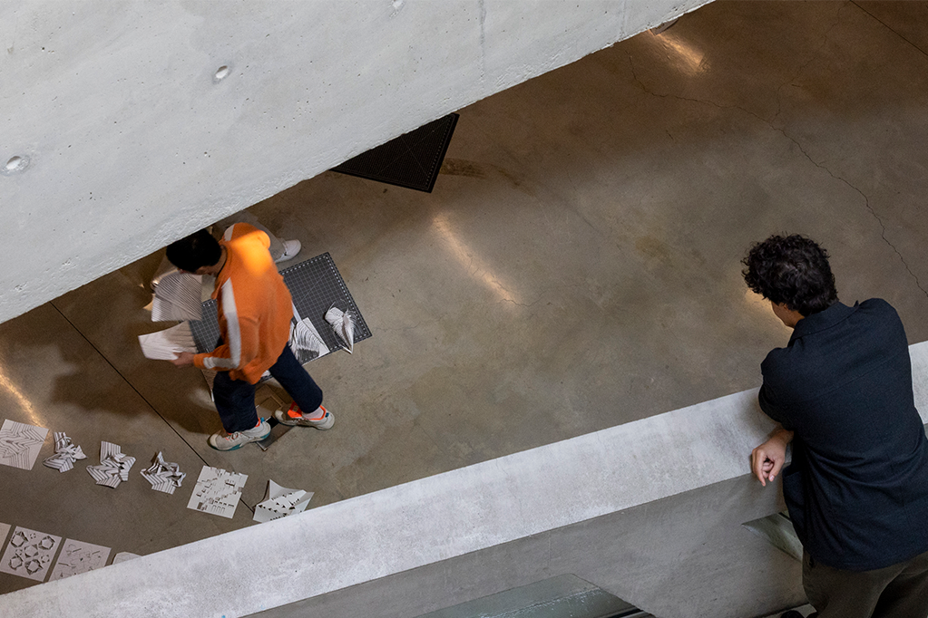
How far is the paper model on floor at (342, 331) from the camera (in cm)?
458.6
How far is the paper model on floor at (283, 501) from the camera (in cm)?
421.5
